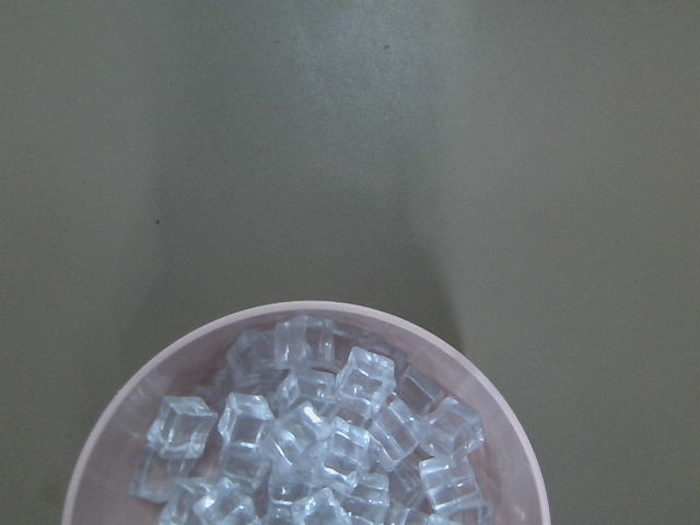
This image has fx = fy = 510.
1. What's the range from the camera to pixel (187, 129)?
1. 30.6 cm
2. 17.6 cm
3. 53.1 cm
1
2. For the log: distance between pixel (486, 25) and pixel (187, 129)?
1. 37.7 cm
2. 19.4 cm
2
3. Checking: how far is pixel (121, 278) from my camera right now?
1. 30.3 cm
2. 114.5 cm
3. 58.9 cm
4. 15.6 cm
1
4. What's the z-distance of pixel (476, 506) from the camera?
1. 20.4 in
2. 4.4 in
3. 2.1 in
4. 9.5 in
4
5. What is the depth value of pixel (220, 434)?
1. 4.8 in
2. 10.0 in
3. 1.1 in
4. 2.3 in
2
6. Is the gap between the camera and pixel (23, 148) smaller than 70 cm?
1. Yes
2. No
1
